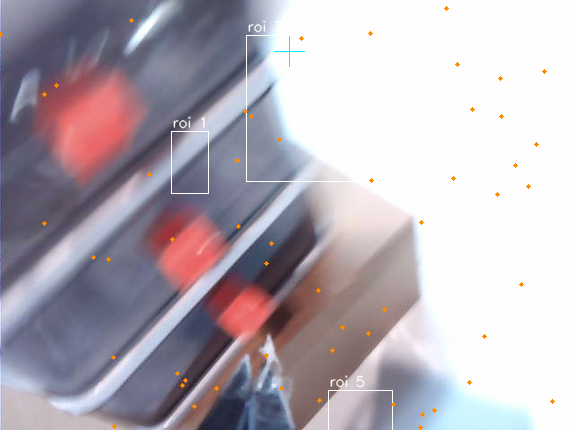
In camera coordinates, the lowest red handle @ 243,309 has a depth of 18 cm.
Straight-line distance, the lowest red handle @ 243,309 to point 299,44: 43 cm.
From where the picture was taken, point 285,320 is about 20 cm away.
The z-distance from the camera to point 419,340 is 27 cm.
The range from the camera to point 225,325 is 18 cm.
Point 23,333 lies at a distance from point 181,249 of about 5 cm.
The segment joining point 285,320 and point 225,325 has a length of 3 cm.
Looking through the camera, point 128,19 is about 10 cm away.
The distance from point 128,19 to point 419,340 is 24 cm.
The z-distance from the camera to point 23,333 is 13 cm.
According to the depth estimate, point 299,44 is 52 cm from the camera.
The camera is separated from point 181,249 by 14 cm.
